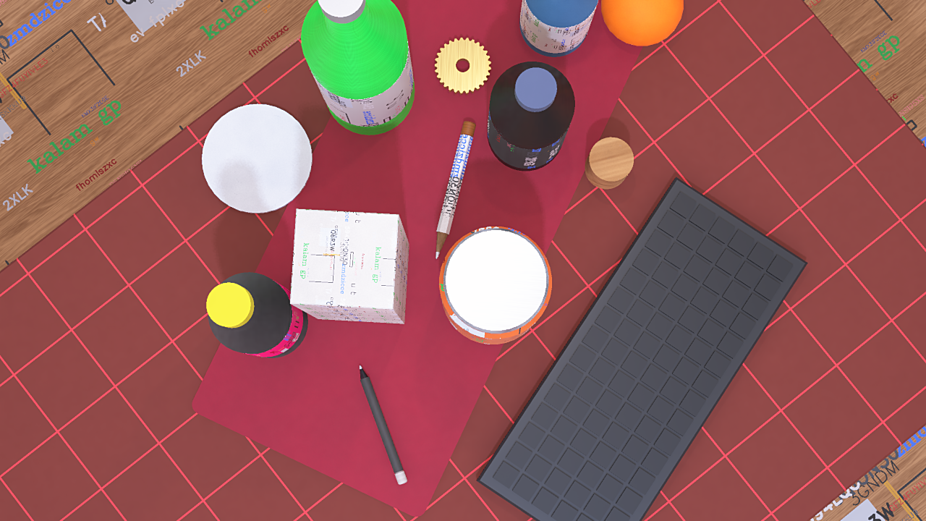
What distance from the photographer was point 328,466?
1.227 meters

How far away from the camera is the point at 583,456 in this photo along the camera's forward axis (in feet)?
3.989

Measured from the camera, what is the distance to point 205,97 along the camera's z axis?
211.2cm

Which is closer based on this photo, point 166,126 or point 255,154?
point 255,154

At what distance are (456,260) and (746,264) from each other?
0.891 ft

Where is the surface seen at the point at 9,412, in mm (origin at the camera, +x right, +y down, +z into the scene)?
(-376, 126, 1233)

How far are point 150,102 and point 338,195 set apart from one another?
0.943m

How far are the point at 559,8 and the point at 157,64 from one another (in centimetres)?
111.3

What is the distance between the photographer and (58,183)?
2.101 metres

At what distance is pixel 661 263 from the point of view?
1.228 meters

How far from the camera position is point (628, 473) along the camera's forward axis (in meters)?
1.212

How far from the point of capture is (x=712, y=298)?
122.5cm

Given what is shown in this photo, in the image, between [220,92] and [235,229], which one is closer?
[235,229]

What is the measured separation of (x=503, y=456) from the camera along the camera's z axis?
3.990 feet

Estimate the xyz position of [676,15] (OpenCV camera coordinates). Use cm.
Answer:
(17.4, -20.0, 121.3)

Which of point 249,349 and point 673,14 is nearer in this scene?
point 249,349

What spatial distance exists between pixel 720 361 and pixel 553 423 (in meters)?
0.147
